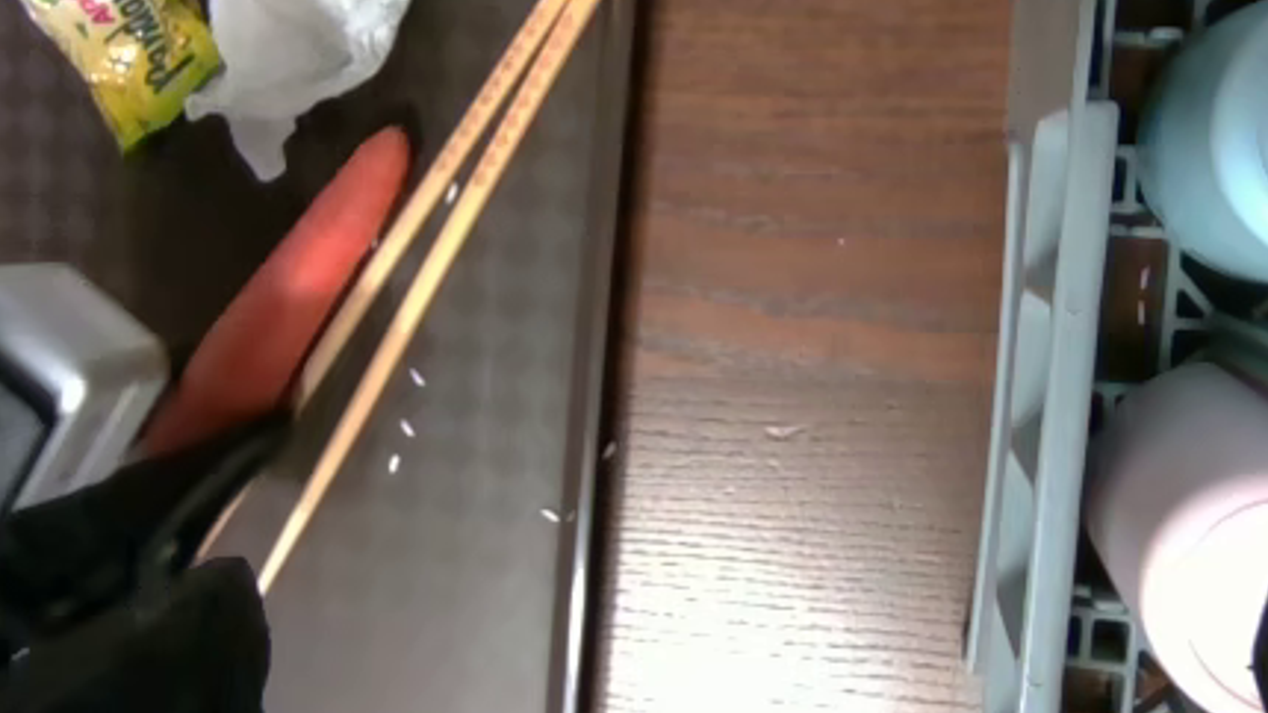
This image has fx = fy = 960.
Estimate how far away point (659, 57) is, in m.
0.300
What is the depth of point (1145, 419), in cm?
23.7
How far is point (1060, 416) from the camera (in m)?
0.191
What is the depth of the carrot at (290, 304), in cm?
29.3
